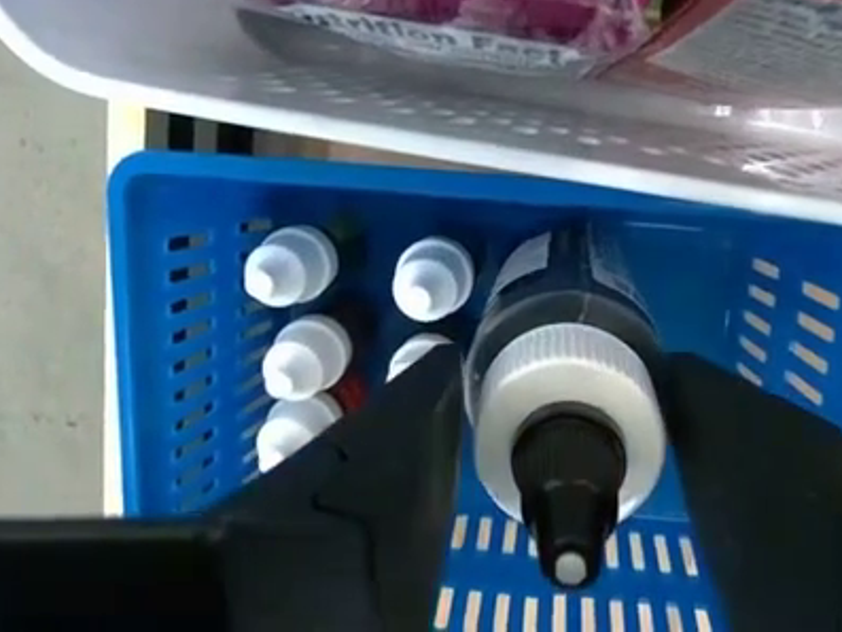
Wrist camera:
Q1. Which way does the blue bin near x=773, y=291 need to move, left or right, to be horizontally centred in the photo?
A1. left

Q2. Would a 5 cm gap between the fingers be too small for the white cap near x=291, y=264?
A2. no

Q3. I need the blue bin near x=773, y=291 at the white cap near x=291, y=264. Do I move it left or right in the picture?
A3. left

